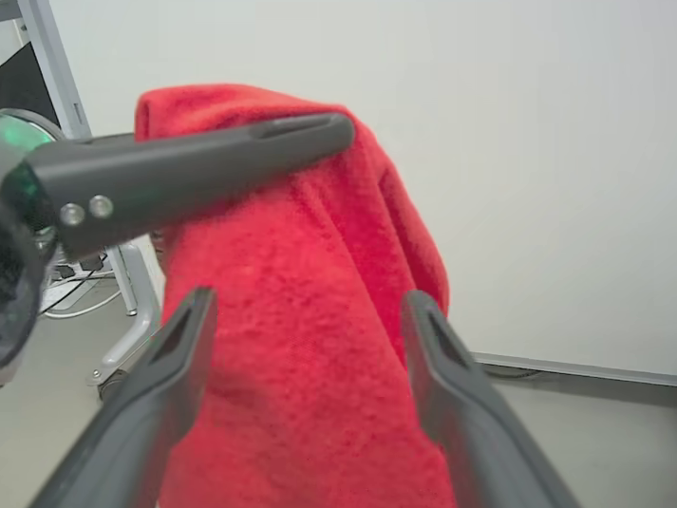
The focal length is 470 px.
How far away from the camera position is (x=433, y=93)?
0.590 metres

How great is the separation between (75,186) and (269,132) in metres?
0.044

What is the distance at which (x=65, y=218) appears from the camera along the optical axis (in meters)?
0.088

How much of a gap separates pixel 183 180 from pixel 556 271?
0.645m

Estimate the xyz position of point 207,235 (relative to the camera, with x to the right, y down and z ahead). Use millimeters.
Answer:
(-32, -5, 112)

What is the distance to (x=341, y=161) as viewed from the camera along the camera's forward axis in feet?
0.405

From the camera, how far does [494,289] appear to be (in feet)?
2.265

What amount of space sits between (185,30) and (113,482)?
700 mm

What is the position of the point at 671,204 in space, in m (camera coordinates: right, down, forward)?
(0.398, -0.059, 0.570)

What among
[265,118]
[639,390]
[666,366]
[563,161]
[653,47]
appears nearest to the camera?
[265,118]

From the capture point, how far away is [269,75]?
0.638m

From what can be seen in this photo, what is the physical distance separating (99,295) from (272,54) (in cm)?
87.7

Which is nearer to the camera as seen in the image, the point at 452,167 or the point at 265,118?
the point at 265,118

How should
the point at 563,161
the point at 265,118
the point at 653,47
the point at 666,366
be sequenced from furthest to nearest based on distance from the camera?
the point at 666,366 → the point at 563,161 → the point at 653,47 → the point at 265,118

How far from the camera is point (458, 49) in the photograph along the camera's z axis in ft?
1.838

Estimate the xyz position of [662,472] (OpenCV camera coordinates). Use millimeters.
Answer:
(441, 298, 625)

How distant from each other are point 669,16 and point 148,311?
0.908 m

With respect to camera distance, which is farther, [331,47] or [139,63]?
[139,63]

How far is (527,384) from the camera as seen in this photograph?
792mm

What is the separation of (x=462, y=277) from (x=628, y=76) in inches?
12.41

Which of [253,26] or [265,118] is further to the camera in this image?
[253,26]

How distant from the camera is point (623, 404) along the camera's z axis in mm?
736

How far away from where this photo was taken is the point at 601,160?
0.570 m
